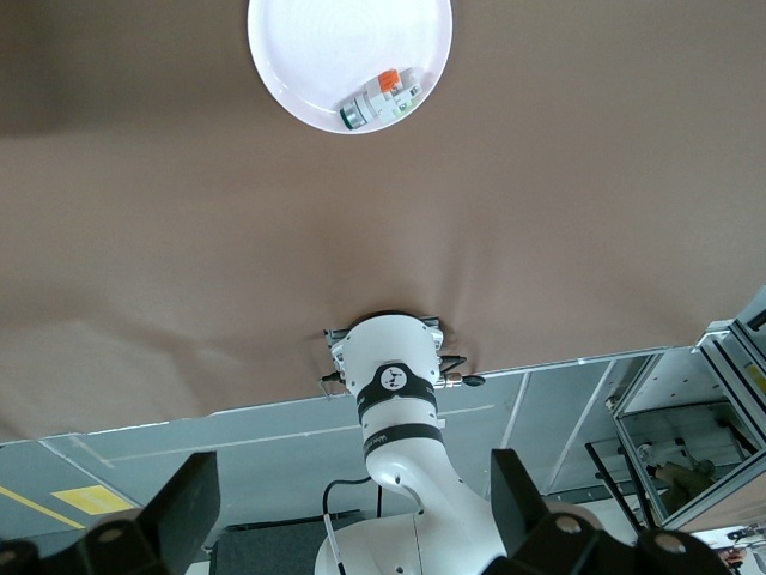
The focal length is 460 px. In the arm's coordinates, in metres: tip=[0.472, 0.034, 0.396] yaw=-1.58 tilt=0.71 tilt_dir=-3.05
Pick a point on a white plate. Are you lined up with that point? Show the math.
White plate: at (317, 48)
Going straight down, the gripper lands at: (331, 44)
Gap right in the image ≈ -0.013 m
Gap up in the image ≈ -0.003 m
Image right, in the arm's axes = (cos(yaw), sin(yaw)) = (cos(-1.58), sin(-1.58)) = (-0.009, -1.000)
Image up, in the arm's axes = (-sin(yaw), cos(yaw)) = (1.000, -0.009)
Move = gap right × image right + gap up × image up = -0.013 × (-0.009, -1.000) + (-0.003) × (1.000, -0.009) = (-0.003, 0.013) m
Target = tip + move = (0.472, 0.034) + (-0.003, 0.013) = (0.469, 0.047) m
Length of the move = √((-0.003)² + 0.013²) = 0.013 m
Lined up (within 0.02 m)? 0.013 < 0.02, so yes
